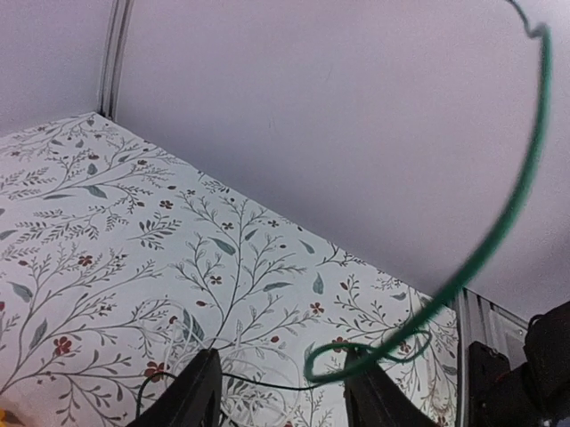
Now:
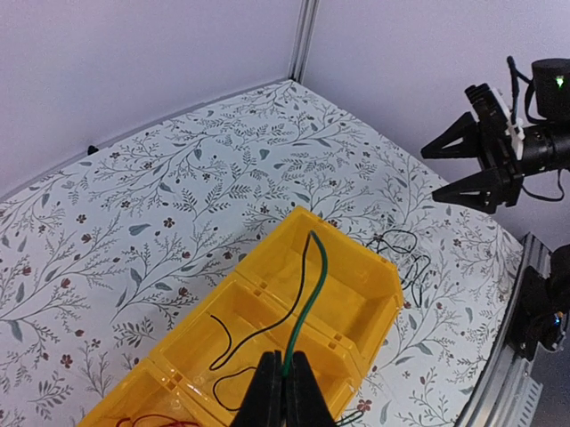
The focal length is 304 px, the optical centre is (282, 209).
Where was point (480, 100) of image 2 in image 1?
moved
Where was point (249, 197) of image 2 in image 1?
out of view
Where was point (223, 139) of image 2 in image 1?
out of view
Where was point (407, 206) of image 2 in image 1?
[231, 292]
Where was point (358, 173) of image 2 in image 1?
[141, 237]
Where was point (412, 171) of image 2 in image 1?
[249, 224]
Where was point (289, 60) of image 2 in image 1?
[96, 88]
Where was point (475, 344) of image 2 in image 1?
out of view
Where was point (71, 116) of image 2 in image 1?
out of view
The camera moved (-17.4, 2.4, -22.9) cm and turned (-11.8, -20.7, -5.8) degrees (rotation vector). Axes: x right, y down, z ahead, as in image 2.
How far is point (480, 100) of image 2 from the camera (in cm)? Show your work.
In image 1: it moved, so can't triangulate
Estimated depth ≈ 21.9 cm
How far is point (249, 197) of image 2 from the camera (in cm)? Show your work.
In image 1: out of view, so can't triangulate
Estimated depth ≈ 46.7 cm
